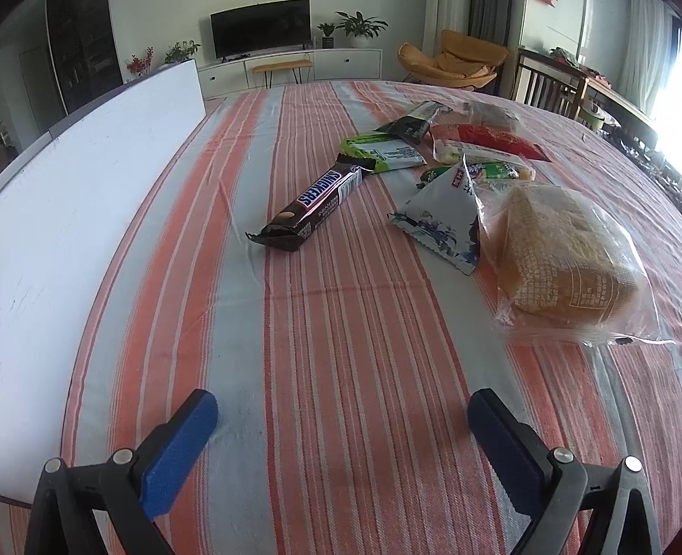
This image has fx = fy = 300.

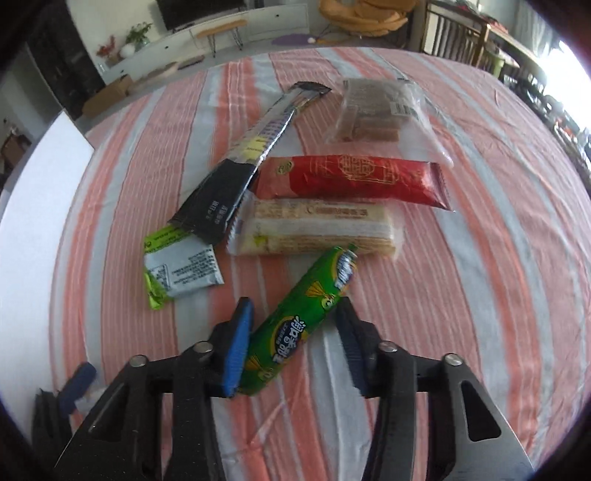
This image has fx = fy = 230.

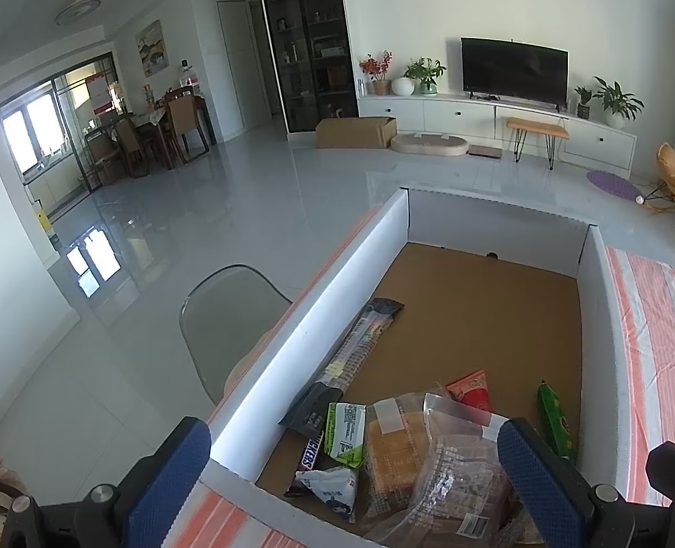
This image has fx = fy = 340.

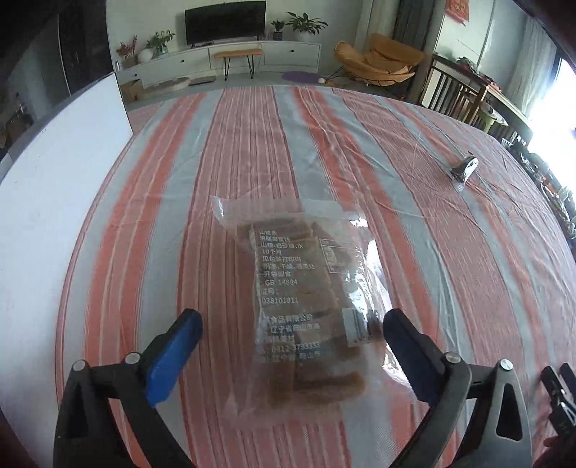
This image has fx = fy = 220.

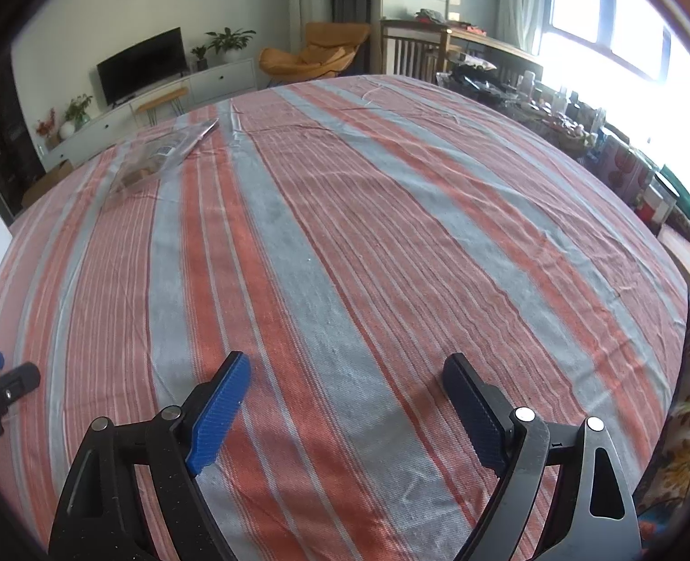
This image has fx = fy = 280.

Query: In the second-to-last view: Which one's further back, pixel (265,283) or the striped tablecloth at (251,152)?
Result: the striped tablecloth at (251,152)
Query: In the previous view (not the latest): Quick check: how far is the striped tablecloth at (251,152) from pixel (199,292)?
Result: roughly 13.3 cm
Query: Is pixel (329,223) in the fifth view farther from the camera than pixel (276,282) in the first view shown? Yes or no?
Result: yes
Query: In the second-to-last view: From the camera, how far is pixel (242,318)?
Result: roughly 11.2 cm
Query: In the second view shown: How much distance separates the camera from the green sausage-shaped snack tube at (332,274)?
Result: roughly 11.1 cm
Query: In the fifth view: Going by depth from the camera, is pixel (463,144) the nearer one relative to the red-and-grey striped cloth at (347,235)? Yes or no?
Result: no
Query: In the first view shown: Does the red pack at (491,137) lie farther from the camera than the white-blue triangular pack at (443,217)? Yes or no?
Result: yes
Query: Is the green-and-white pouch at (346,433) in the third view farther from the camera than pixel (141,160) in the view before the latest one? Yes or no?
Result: yes
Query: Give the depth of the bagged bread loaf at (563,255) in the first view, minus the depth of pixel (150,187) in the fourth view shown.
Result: -5.9 cm
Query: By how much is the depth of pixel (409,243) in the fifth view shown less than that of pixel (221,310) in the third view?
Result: 53.2 cm
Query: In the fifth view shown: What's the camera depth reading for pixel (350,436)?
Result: roughly 9.8 cm
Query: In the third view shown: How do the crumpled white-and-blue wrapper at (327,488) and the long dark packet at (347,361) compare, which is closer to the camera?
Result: the crumpled white-and-blue wrapper
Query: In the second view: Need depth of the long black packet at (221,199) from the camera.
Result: roughly 13.8 cm
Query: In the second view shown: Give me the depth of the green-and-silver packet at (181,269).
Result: roughly 12.9 cm
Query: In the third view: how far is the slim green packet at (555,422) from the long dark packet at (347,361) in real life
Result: roughly 22.9 cm
